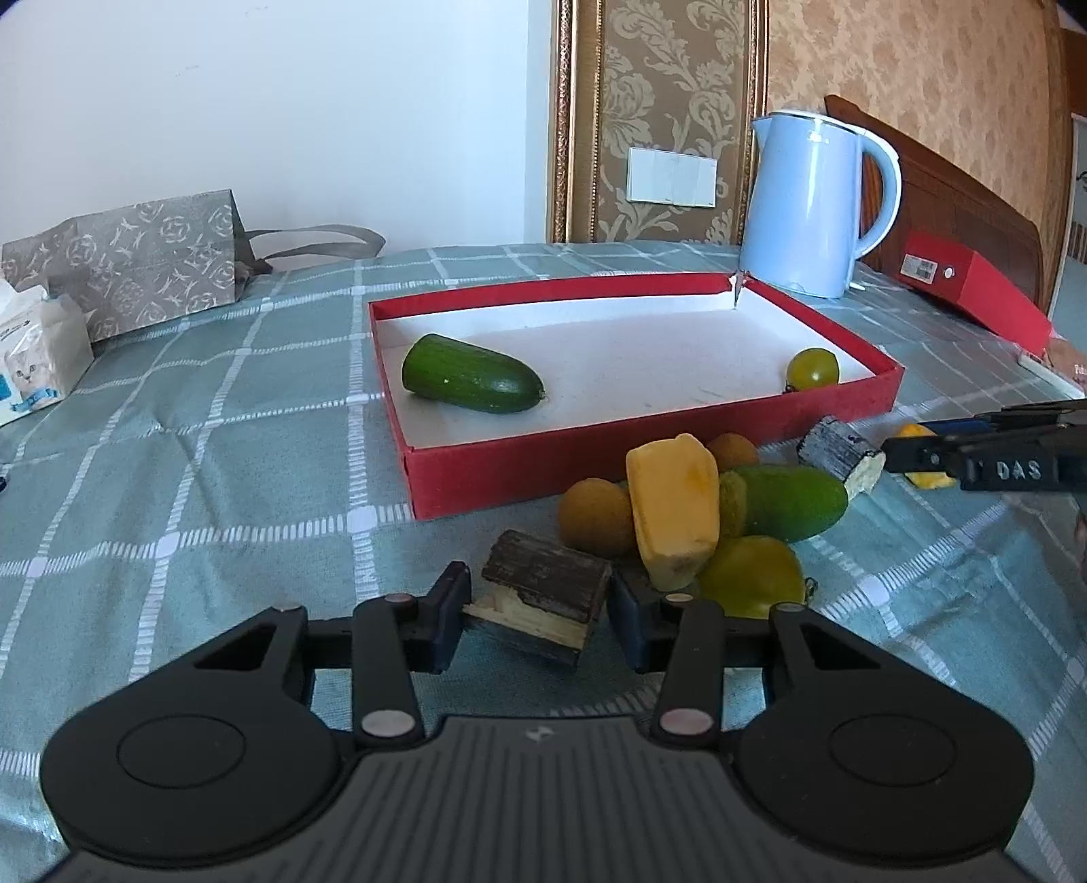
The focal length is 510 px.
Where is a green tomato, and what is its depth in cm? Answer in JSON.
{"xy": [812, 369], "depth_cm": 27.4}
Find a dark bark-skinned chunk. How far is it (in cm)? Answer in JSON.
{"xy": [544, 598], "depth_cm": 12.7}
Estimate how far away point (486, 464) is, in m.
0.19
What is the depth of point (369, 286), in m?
0.45
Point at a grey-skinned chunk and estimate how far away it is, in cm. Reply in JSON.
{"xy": [840, 454], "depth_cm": 19.8}
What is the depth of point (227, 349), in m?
0.34
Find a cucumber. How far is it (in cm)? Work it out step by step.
Pixel: (473, 375)
Edges: (404, 360), (545, 395)
Size in the image = sqrt((545 - 404)^2 + (395 - 360)^2) = 145 px
Actual size ≈ 7.6 cm
Depth = focal length * actual size / size in the image = 510 * 7.6 / 145 = 26.7 cm
